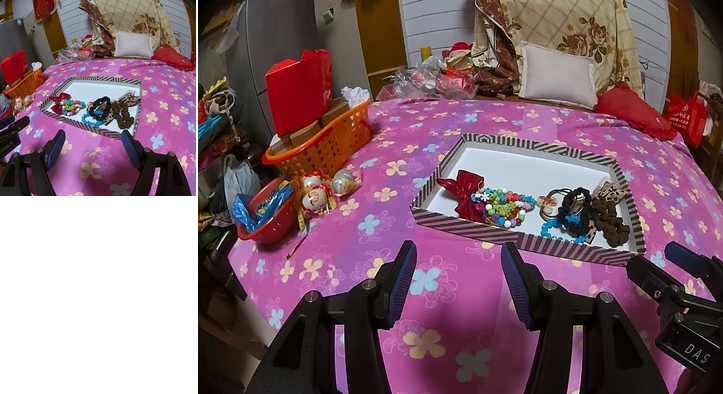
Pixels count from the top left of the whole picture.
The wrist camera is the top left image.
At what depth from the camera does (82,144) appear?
0.203 metres

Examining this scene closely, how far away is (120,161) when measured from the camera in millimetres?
156

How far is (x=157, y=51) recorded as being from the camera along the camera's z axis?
2.261 feet

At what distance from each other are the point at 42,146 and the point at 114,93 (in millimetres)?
299

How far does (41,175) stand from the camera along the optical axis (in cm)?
3.8

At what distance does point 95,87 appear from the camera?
388 mm

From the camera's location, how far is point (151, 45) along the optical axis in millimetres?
759

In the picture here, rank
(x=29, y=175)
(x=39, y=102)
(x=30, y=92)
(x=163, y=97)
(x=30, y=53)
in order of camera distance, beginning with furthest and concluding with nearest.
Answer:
(x=30, y=53), (x=30, y=92), (x=39, y=102), (x=163, y=97), (x=29, y=175)

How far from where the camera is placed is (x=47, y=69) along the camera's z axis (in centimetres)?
74.4

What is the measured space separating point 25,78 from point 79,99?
0.397m

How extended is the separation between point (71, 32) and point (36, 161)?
1420mm

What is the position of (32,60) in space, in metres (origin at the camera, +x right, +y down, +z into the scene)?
(-0.992, -0.612, 1.085)

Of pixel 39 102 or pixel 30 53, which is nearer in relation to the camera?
pixel 39 102

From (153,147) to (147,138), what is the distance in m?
0.028

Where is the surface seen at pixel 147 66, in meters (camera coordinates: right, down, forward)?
(0.309, -0.205, 0.504)

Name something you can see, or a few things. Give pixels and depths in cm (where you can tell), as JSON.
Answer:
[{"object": "red bow", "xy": [58, 102], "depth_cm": 31.7}, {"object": "floral quilt", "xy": [136, 19]}, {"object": "multicolored bead bracelets", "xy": [71, 107]}, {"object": "black scrunchie", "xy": [100, 107], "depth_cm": 26.5}, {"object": "red cushion", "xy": [172, 59]}, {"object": "white pillow", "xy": [133, 47], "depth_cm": 78.3}]

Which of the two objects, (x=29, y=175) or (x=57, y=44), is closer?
(x=29, y=175)

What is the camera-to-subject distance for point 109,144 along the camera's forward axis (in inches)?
7.68
